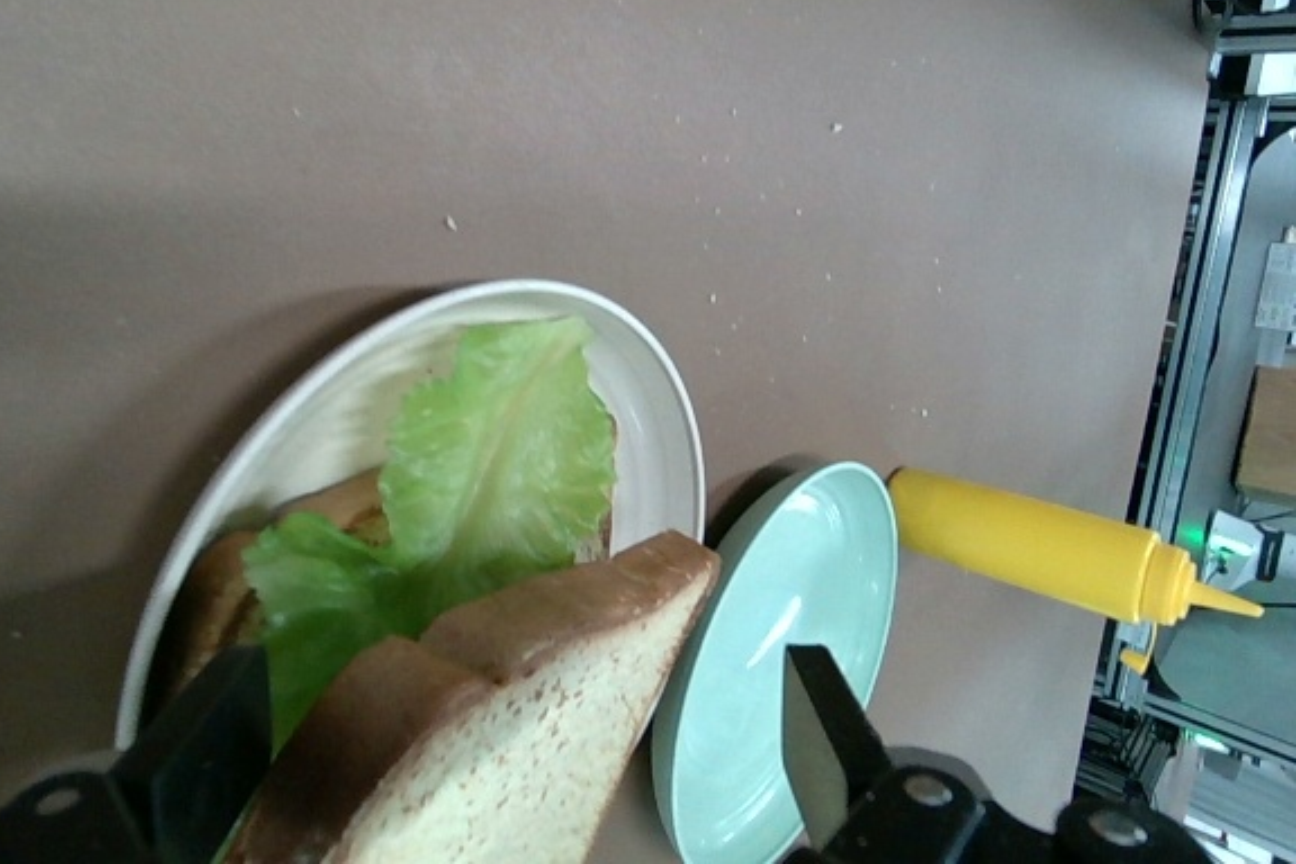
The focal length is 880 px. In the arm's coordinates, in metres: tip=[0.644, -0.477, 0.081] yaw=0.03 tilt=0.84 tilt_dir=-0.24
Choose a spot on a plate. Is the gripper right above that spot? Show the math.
Plate: pixel (322, 435)
Going straight down, the gripper lands at: (529, 663)
Error right in the image: about 0.005 m, after correcting for the viewing angle (in raw pixels, the point is left of the landing spot)
Error up in the image: about 0.024 m
Image right, in the arm's axes = (cos(yaw), sin(yaw)) = (cos(0.03), sin(0.03)) = (1.000, 0.030)
Image up, in the arm's axes = (-sin(yaw), cos(yaw)) = (-0.030, 1.000)
Move = error right * image right + error up * image up = 0.005 * (1.000, 0.030) + 0.024 * (-0.030, 1.000) = (0.004, 0.024) m
Target = tip + move = (0.644, -0.477) + (0.004, 0.024) = (0.648, -0.453) m
Distance to move = sqrt(0.004^2 + 0.024^2) = 0.024 m
Lined up (within 0.02 m)? 0.024 >= 0.02, so no
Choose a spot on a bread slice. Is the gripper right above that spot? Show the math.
Bread slice: pixel (478, 741)
Going straight down, the gripper lands at: (529, 663)
Error right in the image: about -0.019 m
Error up in the image: about -0.001 m
Image right, in the arm's axes = (cos(yaw), sin(yaw)) = (cos(0.03), sin(0.03)) = (1.000, 0.030)
Image up, in the arm's axes = (-sin(yaw), cos(yaw)) = (-0.030, 1.000)
Move = error right * image right + error up * image up = -0.019 * (1.000, 0.030) + (-0.001) * (-0.030, 1.000) = (-0.019, -0.002) m
Target = tip + move = (0.644, -0.477) + (-0.019, -0.002) = (0.625, -0.479) m
Distance to move = sqrt((-0.019)^2 + (-0.002)^2) = 0.019 m
Lined up (within 0.02 m)? 0.019 < 0.02, so yes
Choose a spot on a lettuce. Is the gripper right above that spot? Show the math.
Lettuce: pixel (498, 475)
Going straight down, the gripper lands at: (529, 663)
Error right in the image: about 0.044 m, after correcting for the viewing angle (in raw pixels, the point is left of the landing spot)
Error up in the image: about 0.005 m
Image right, in the arm's axes = (cos(yaw), sin(yaw)) = (cos(0.03), sin(0.03)) = (1.000, 0.030)
Image up, in the arm's axes = (-sin(yaw), cos(yaw)) = (-0.030, 1.000)
Move = error right * image right + error up * image up = 0.044 * (1.000, 0.030) + 0.005 * (-0.030, 1.000) = (0.044, 0.006) m
Target = tip + move = (0.644, -0.477) + (0.044, 0.006) = (0.688, -0.471) m
Distance to move = sqrt(0.044^2 + 0.006^2) = 0.044 m
Lined up (within 0.02 m)? 0.044 >= 0.02, so no
